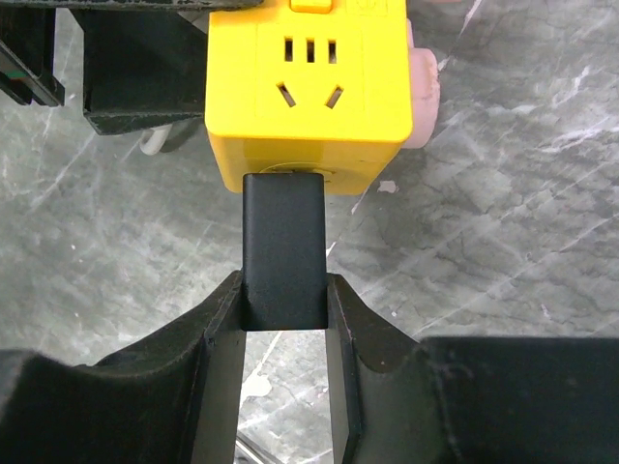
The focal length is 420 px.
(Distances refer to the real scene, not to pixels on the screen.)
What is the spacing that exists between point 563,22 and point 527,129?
45 mm

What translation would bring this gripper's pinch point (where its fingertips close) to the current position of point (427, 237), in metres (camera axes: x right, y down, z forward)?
(0.061, -0.016, 0.044)

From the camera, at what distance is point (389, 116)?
0.387 feet

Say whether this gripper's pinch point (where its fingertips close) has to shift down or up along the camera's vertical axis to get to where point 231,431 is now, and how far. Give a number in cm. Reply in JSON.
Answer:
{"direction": "down", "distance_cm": 4.1}

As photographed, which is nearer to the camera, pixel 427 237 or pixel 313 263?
pixel 313 263

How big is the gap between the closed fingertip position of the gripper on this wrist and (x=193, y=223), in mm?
110

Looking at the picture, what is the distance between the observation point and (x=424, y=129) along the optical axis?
14.4 cm

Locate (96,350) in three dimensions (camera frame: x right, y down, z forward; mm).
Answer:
(-137, 76, 267)

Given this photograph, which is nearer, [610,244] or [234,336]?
[234,336]

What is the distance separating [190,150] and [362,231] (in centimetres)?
11.1

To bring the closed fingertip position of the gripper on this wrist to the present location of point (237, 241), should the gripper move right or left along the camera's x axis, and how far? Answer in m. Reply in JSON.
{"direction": "left", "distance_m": 0.033}

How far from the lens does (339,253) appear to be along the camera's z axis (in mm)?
209

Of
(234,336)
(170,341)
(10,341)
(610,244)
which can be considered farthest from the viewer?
(10,341)

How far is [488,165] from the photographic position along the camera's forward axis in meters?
0.184

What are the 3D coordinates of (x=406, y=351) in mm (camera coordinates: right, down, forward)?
(18, 23, 80)

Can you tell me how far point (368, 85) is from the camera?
119mm

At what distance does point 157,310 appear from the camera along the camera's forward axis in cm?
24.9

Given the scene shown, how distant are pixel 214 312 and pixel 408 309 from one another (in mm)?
117

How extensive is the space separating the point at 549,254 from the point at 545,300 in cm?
1.9

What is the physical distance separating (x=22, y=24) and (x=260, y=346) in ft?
0.564

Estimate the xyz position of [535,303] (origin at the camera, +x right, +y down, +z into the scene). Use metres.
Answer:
(0.096, 0.030, 0.178)

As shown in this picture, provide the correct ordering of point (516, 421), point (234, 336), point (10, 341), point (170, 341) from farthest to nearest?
point (10, 341)
point (234, 336)
point (170, 341)
point (516, 421)

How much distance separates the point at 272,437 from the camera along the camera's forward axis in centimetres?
22.3

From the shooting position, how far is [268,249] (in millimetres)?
137

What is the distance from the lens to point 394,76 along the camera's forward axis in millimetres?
120

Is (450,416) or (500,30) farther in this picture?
(500,30)

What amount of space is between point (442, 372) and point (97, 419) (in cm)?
4.0
